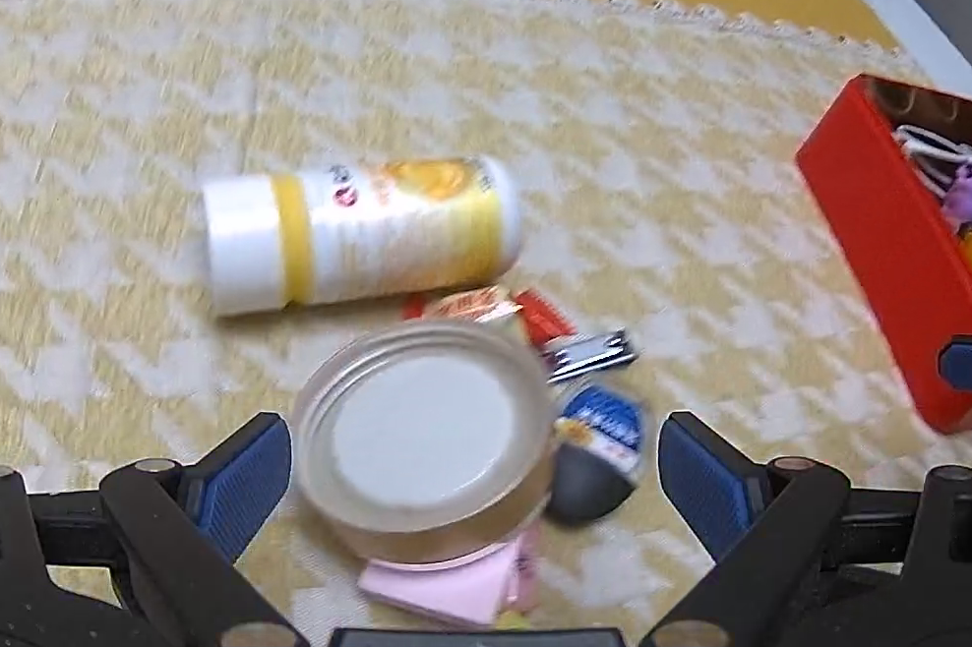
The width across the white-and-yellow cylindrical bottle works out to 0.04m.
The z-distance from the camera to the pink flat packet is 0.19m.
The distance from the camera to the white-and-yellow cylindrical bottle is 0.23m.
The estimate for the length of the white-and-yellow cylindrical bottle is 0.10m.
